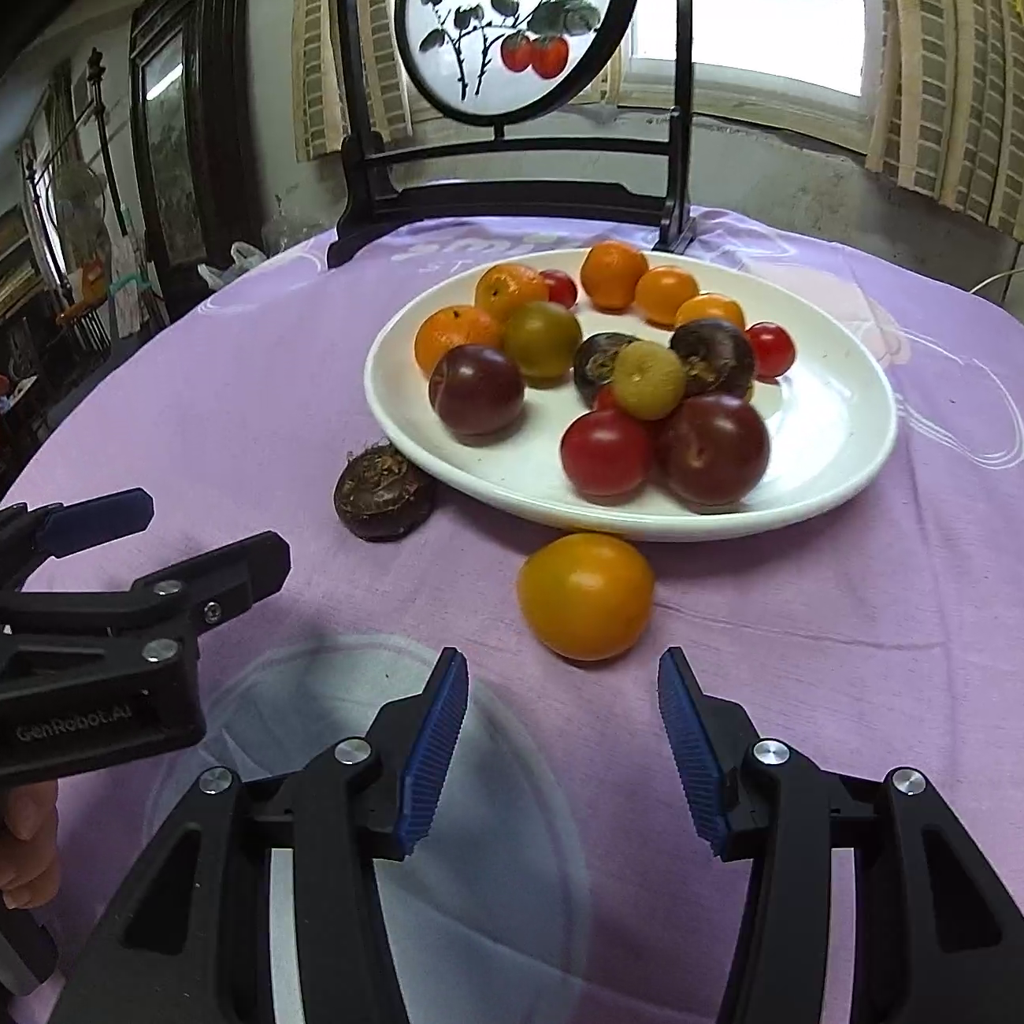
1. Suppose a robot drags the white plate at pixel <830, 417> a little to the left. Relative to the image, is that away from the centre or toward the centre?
toward the centre
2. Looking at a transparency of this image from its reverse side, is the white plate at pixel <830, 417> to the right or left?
left
